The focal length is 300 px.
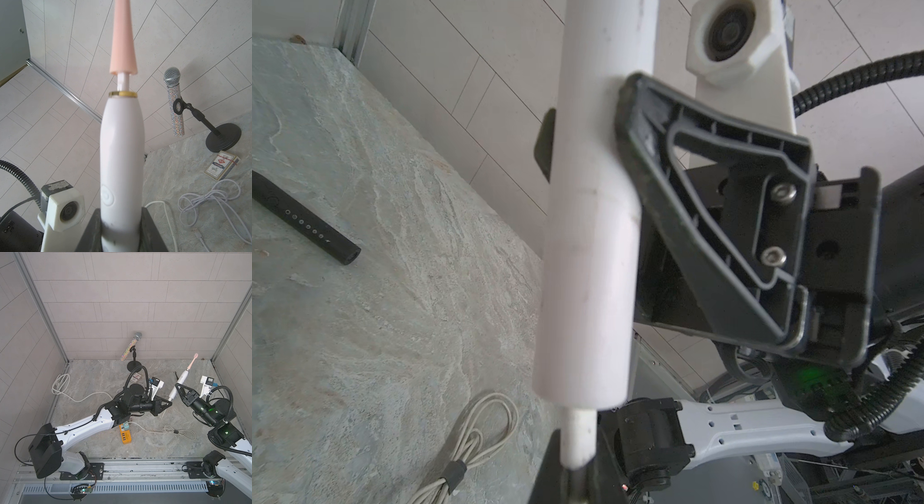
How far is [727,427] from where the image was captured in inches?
13.61

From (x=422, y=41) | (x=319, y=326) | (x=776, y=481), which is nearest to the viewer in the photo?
(x=319, y=326)

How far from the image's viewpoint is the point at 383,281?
0.36 m

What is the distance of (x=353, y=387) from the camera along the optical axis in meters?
0.28

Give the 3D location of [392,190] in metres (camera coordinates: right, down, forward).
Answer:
(-0.290, -0.086, 0.447)

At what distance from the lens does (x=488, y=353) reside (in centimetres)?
40.1

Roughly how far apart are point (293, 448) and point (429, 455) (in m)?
0.11

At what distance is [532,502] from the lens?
0.202 ft

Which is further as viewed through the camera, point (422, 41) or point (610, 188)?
point (422, 41)

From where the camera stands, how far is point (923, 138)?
1.463ft

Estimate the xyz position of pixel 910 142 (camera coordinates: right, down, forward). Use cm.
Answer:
(45.8, -14.5, 45.0)

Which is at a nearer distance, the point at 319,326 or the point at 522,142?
the point at 319,326

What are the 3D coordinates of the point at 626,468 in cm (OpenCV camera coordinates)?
(4.4, 23.1, 33.4)

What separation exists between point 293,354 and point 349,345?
0.136 feet

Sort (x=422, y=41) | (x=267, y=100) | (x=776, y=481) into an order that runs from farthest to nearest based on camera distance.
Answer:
(x=776, y=481) > (x=422, y=41) > (x=267, y=100)

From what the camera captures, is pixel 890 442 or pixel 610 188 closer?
pixel 610 188

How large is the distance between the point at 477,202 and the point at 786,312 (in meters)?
0.55

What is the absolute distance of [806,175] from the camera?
105 mm

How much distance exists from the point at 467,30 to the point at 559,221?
0.59m

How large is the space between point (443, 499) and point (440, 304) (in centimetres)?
20.3

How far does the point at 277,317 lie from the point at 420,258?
160 millimetres

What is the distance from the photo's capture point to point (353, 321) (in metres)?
0.31

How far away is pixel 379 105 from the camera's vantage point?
1.736 ft
